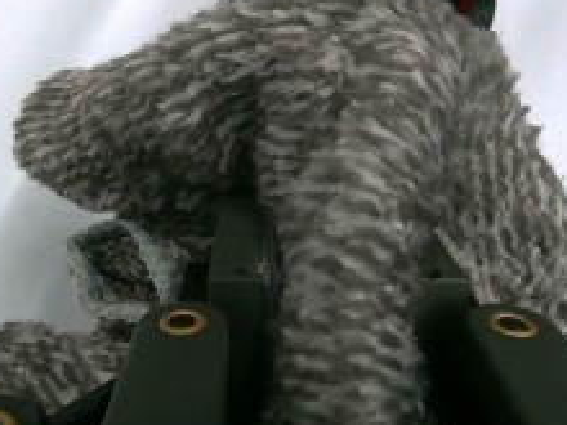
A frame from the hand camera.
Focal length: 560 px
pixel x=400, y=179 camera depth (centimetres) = 7.4
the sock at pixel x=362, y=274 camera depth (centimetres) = 7.0
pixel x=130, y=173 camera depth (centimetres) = 9.1
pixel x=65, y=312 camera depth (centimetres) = 15.0
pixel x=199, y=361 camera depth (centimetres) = 6.4
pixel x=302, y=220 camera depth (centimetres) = 7.5
